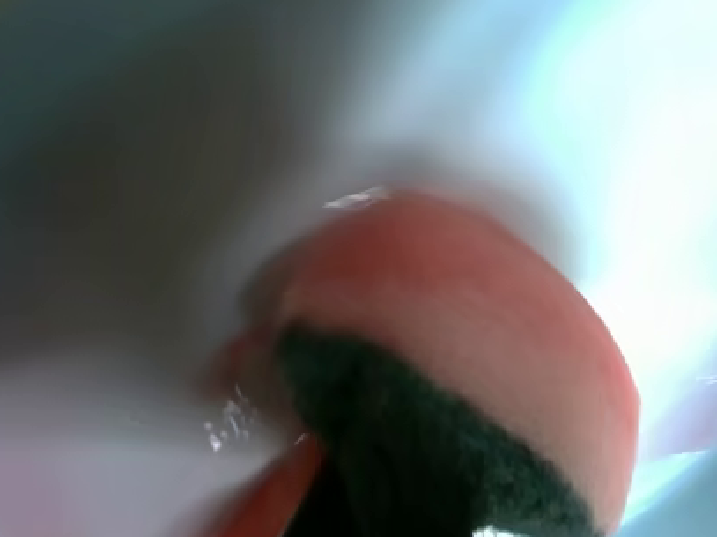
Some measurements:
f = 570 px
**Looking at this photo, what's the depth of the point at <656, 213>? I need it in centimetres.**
approximately 9.2 centimetres

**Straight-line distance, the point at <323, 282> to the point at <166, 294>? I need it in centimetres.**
approximately 2.2 centimetres

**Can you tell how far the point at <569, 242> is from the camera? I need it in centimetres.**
approximately 9.3 centimetres

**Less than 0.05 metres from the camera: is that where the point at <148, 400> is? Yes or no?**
no

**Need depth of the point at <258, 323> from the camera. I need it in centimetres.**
approximately 8.5 centimetres

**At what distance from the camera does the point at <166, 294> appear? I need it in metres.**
approximately 0.080 metres

